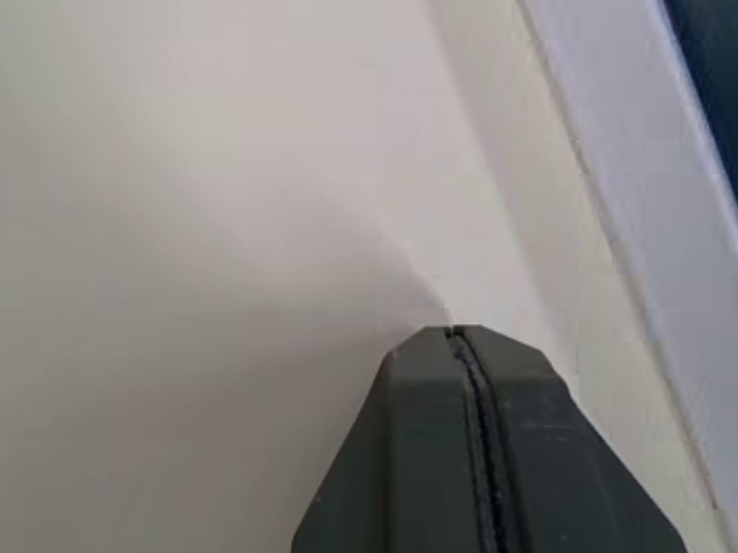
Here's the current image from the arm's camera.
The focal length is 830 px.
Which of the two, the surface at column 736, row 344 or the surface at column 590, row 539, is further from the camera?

The surface at column 736, row 344 is further.

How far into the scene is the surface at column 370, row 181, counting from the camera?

That's 0.101 metres.

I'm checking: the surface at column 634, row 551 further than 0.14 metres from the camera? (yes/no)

no

